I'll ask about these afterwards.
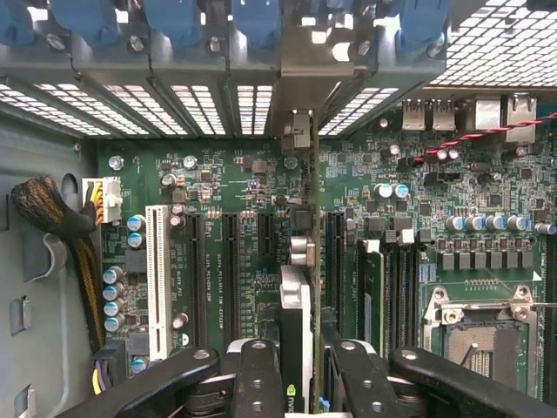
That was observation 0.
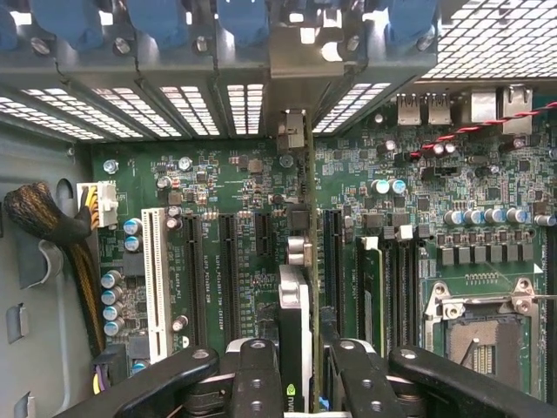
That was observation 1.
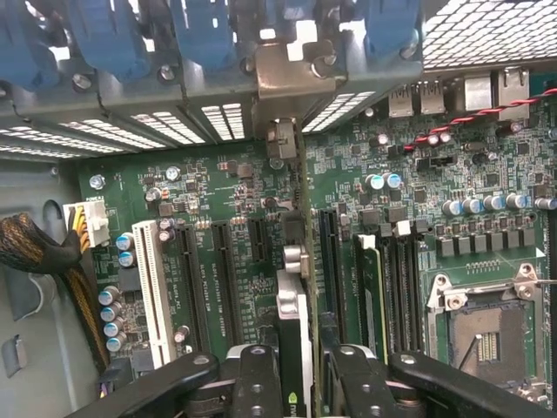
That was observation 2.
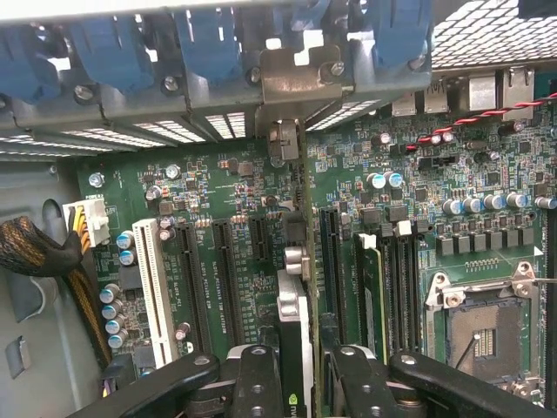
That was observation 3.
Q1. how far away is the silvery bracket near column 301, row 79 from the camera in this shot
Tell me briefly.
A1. About 84 mm.

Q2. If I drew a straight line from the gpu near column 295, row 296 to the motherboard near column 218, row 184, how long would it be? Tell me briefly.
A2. Approximately 81 mm.

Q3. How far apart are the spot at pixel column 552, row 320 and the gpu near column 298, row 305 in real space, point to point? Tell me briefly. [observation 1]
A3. About 183 mm, straight-line.

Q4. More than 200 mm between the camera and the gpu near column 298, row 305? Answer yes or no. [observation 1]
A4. No

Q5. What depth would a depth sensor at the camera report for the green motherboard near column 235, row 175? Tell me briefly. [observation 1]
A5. About 201 mm.

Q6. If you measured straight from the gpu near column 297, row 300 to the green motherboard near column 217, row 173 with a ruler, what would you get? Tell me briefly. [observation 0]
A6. Close to 90 mm.

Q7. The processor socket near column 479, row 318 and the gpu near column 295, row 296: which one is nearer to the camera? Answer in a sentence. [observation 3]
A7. The gpu is nearer the lens.

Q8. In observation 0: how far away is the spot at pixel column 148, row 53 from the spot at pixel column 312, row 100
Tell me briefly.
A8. Best guess: 57 mm.

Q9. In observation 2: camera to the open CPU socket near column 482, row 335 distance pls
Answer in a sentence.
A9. The camera is 214 mm from the open CPU socket near column 482, row 335.

